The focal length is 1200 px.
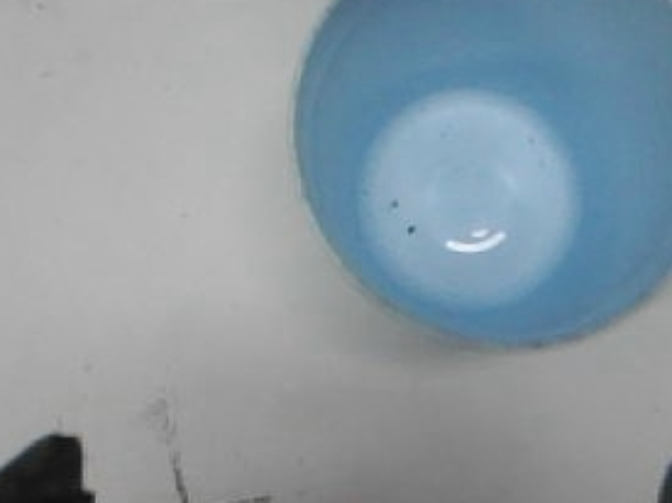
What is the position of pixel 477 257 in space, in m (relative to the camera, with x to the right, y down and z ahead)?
(0.034, 0.001, 0.284)

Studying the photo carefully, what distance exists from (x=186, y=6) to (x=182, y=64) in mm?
15

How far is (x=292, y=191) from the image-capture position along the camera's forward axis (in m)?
0.287

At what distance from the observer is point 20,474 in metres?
0.110

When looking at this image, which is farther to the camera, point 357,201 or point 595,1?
point 357,201

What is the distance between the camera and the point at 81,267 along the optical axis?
285mm

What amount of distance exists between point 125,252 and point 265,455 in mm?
58

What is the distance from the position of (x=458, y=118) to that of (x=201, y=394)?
0.090 metres

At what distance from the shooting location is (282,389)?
0.280 m

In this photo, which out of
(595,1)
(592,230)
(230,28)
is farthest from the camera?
(230,28)

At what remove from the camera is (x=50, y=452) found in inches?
4.52

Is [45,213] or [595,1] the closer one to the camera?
[595,1]

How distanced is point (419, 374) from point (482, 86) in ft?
0.229

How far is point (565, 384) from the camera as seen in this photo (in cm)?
27.9

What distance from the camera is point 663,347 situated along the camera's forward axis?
0.917 ft

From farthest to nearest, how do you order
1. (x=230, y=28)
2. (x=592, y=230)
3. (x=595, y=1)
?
(x=230, y=28) > (x=592, y=230) > (x=595, y=1)

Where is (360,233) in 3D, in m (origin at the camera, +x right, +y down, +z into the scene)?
(0.006, -0.004, 0.284)

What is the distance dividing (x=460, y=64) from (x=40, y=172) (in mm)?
102

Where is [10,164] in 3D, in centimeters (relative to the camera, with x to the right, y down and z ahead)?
(-7.7, -2.0, 28.9)

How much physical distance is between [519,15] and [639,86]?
0.093 feet

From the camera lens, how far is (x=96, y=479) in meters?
0.278

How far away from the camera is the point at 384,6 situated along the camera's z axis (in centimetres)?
22.9

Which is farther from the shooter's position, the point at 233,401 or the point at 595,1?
the point at 233,401
